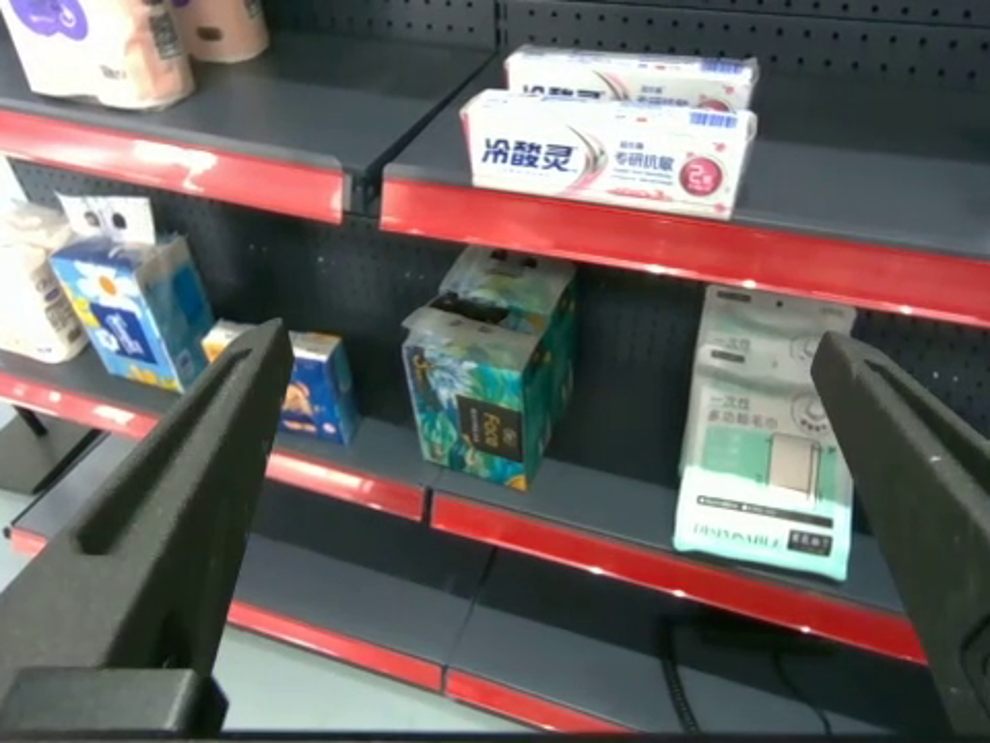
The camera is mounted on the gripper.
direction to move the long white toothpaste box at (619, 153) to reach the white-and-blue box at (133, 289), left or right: left
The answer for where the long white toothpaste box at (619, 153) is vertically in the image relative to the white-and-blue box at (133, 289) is up.
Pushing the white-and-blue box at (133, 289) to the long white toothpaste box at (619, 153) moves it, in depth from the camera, closer
